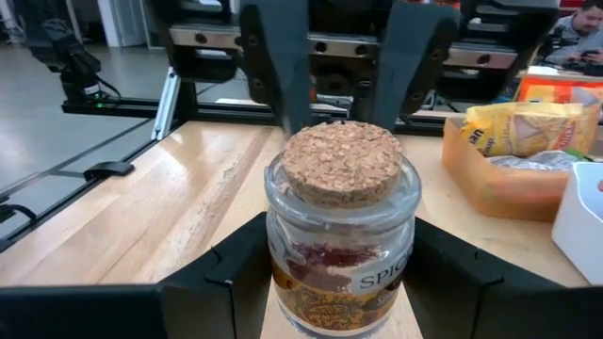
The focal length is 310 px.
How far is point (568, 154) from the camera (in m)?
0.371
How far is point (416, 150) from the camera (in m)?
0.533
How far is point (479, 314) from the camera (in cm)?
6.0
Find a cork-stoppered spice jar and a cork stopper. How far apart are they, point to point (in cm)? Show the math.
Cork-stoppered spice jar: pixel (342, 183), depth ≈ 6.7 cm
Cork stopper: pixel (342, 156), depth ≈ 7.4 cm
Offset across the image ≈ 0.6 cm
Depth offset = 7.4 - 6.7 = 0.7 cm
Distance = √(offset across the image² + depth offset²) = √(0.6² + 0.7²) = 0.9 cm
